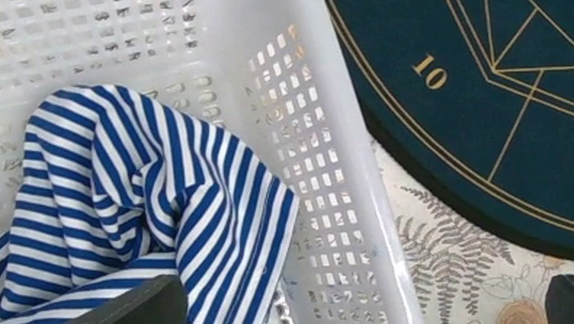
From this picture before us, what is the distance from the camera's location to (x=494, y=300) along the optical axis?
0.41 m

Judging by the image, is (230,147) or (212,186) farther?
(230,147)

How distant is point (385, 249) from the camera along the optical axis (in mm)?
288

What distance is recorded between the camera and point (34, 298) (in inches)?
13.17

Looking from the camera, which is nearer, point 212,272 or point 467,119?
point 212,272

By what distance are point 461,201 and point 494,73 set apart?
92 millimetres

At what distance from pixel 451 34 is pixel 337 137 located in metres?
0.17

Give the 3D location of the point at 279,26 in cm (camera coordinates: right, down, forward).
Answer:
(-0.2, -6.6, 31.6)

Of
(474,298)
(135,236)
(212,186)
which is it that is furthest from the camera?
(474,298)

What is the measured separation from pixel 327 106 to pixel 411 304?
0.334 feet

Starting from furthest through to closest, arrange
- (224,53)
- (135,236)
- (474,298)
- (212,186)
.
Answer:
1. (474,298)
2. (224,53)
3. (135,236)
4. (212,186)

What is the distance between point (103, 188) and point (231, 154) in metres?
0.07

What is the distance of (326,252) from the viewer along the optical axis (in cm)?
33.6

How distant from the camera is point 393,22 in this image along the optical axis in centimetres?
41.0

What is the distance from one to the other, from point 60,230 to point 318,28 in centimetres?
17.1

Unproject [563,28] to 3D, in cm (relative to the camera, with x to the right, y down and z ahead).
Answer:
(19.9, -9.7, 43.4)

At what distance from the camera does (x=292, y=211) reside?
34.1 centimetres

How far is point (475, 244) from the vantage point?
1.345 feet

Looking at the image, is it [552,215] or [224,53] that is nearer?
[224,53]

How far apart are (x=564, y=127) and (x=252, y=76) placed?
0.743ft

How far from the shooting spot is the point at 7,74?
1.110 ft

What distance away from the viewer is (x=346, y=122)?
0.959 ft

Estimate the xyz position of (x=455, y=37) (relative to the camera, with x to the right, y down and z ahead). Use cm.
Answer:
(11.5, -8.5, 41.7)
